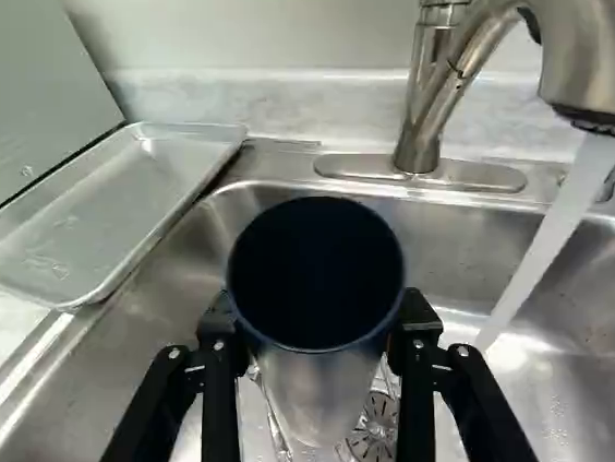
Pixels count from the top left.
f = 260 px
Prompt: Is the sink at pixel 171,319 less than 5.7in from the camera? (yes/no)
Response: no

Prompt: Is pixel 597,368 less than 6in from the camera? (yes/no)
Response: no

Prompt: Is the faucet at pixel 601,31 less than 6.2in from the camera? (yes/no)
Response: yes

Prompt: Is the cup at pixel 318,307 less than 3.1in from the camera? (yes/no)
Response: no

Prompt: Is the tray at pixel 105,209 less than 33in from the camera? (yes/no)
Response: yes

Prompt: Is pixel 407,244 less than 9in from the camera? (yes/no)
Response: no

